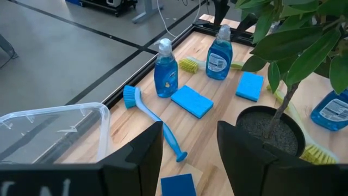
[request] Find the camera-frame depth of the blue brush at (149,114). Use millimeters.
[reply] 451 mm
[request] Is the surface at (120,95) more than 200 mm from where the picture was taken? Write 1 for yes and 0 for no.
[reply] 1
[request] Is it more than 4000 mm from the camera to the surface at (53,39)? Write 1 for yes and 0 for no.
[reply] 0
